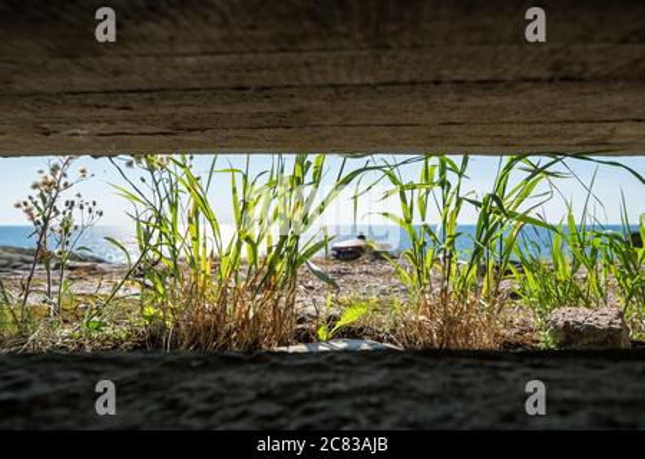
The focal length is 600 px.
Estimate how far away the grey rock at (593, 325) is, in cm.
204.3
